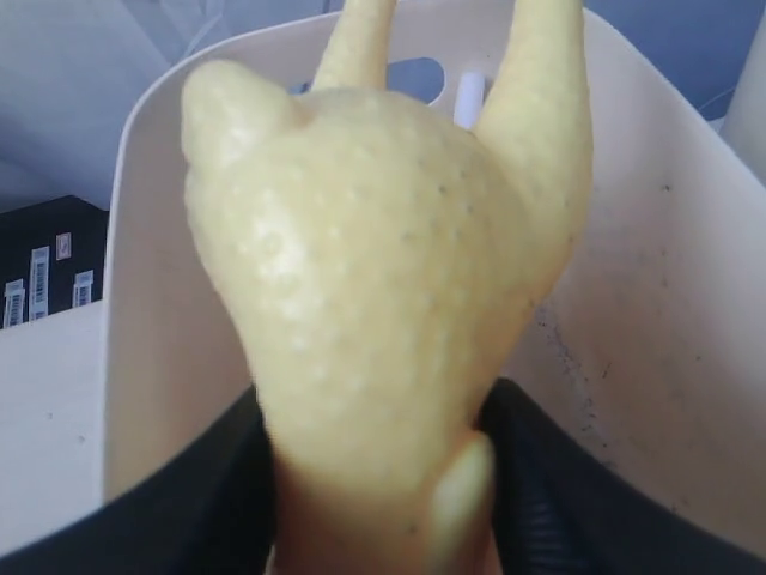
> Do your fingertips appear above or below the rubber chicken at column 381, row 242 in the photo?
below
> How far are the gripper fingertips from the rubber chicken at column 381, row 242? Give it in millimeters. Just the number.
54
